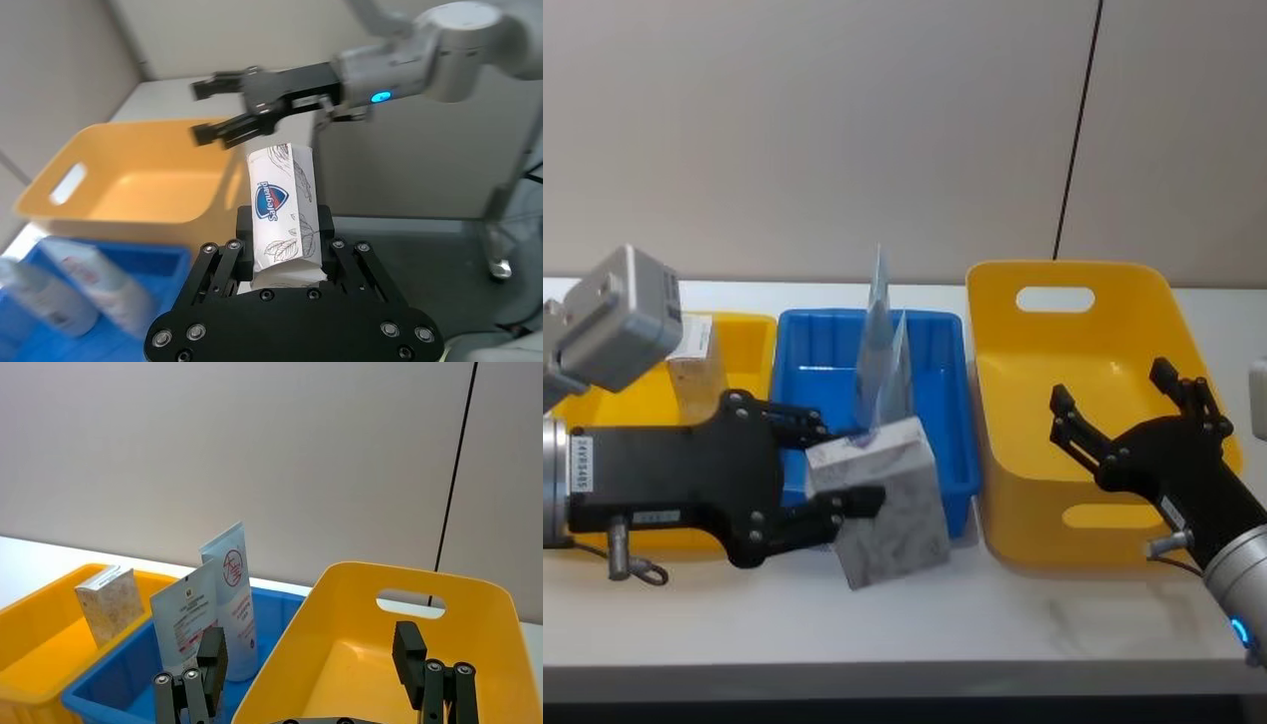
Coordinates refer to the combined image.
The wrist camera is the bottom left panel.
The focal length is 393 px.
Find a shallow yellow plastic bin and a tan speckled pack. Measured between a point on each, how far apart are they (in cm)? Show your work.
Shallow yellow plastic bin: pixel (24, 699), depth ≈ 33.9 cm
Tan speckled pack: pixel (110, 605), depth ≈ 44.9 cm
Difference in the image plane ≈ 8.3 cm
Depth difference = 44.9 - 33.9 = 11.0 cm
Straight-line distance = √(difference in the image plane² + depth difference²) = √(8.3² + 11.0²) = 13.8 cm
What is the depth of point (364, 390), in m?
0.49
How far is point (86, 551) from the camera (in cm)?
77.5
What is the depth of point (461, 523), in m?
0.54
